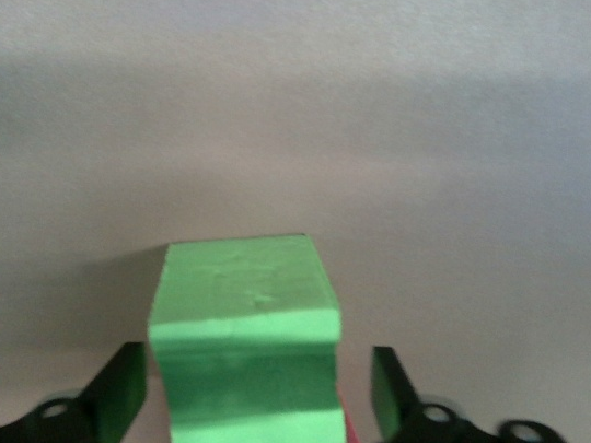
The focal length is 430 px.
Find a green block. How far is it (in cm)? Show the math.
Location: (244, 326)
Edge pixels: (157, 360), (339, 334)
Size in the image = sqrt((339 - 157)^2 + (360 - 334)^2) = 184 px
True size ≈ 5.3 cm
Distance = focal length * true size / size in the image = 430 * 5.3 / 184 = 12.4 cm
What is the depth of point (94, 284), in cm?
18.0
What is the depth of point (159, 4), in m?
0.148
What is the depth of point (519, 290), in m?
0.212
